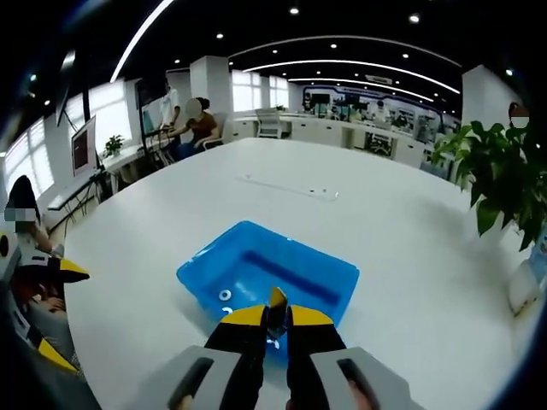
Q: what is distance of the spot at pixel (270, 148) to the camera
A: 80.2 centimetres
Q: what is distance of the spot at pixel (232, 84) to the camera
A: 386.7 centimetres
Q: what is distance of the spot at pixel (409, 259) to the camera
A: 23.8 centimetres
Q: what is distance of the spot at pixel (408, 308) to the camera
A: 16.8 centimetres
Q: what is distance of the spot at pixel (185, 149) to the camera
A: 182.1 centimetres
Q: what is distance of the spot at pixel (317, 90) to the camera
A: 476.7 centimetres
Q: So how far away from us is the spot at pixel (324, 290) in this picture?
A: 20.4 centimetres
